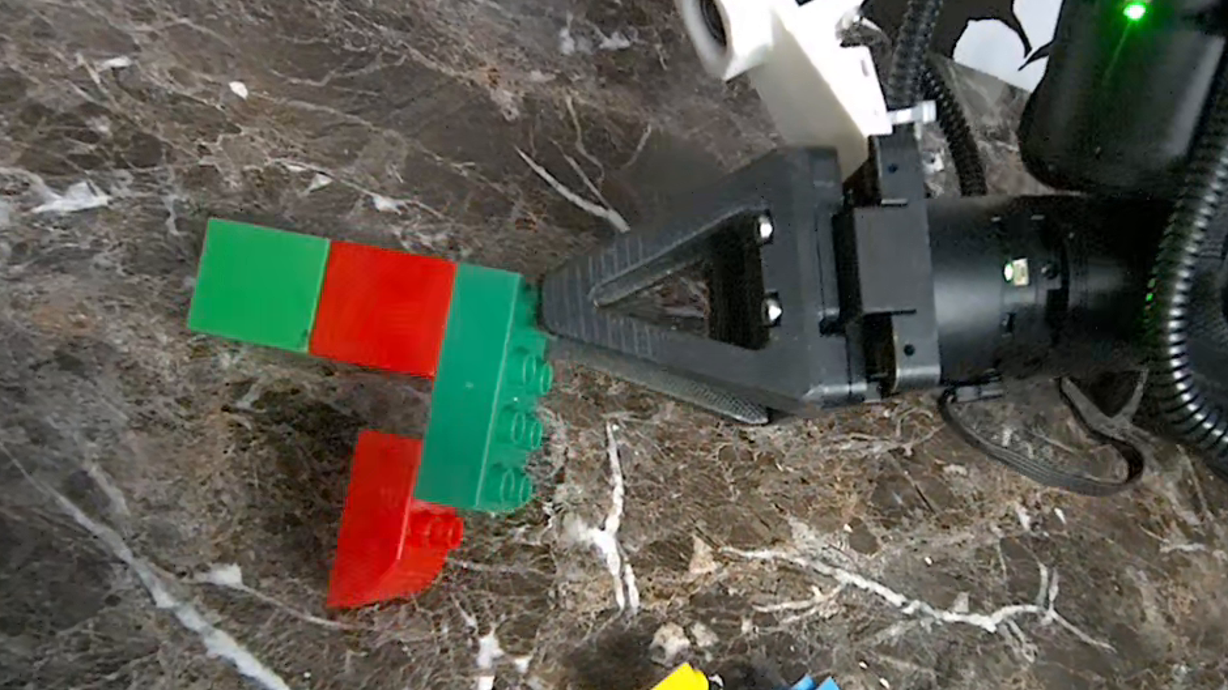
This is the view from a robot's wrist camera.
**How far from the camera would you say the green brick at (484, 391) is? Roughly is fine.**
23 cm.

**I'm curious how wide the green brick at (484, 391) is. Roughly is fine.**
3 cm.

**How long is the green brick at (484, 391) physically? Roughly is fine.**
6 cm.

